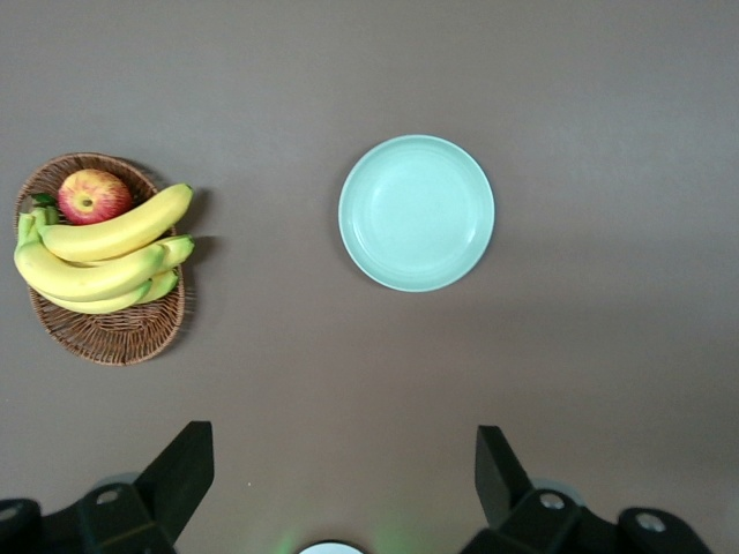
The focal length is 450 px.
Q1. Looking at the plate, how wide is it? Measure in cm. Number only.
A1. 19.9

